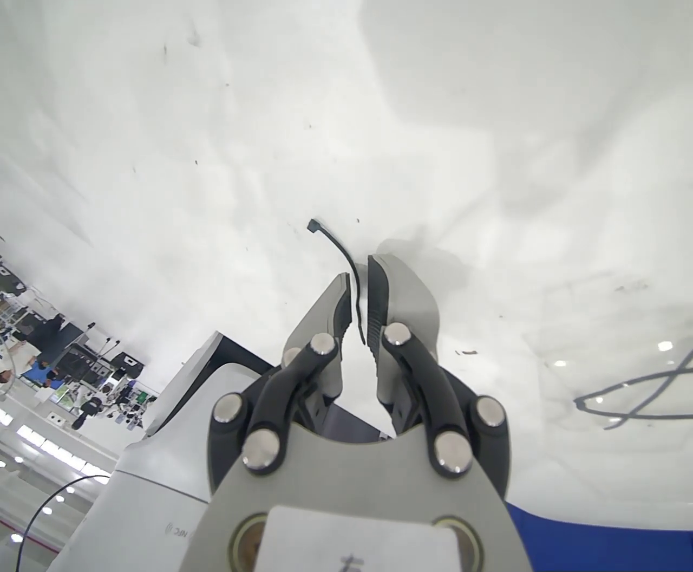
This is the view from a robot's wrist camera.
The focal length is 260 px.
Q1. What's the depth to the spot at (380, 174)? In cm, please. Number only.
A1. 8.9

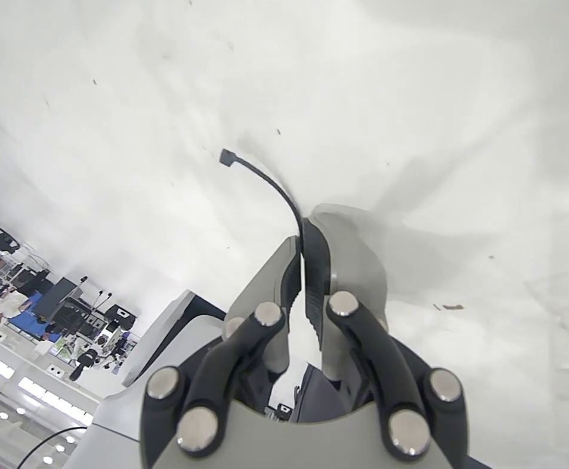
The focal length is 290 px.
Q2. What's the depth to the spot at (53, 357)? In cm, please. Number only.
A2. 402.5

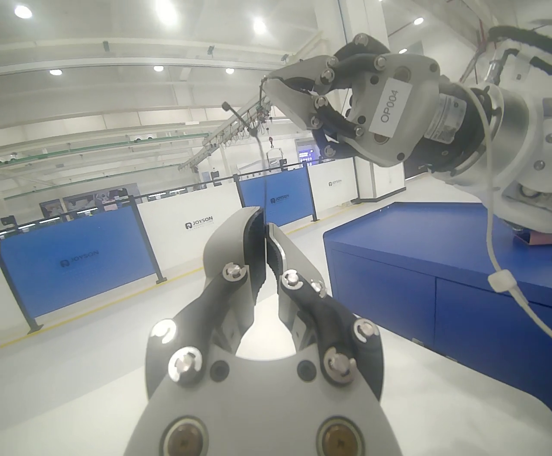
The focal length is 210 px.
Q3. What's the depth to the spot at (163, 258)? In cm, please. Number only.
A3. 278.6

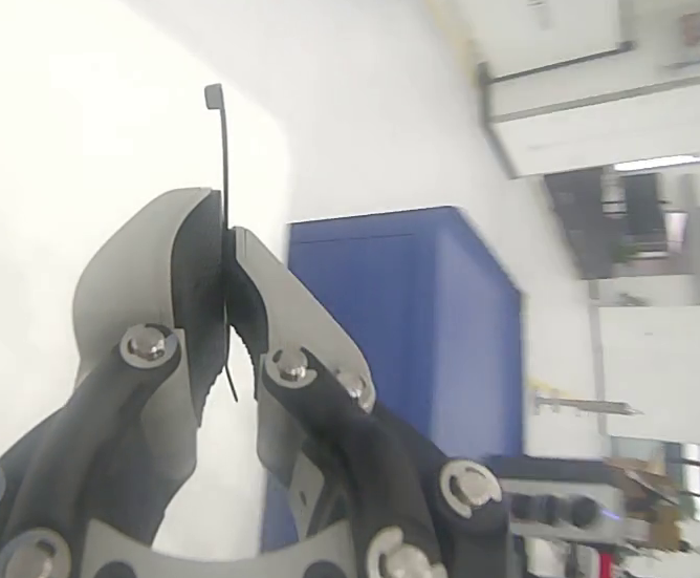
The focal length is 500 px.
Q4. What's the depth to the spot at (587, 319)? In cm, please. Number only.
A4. 686.0

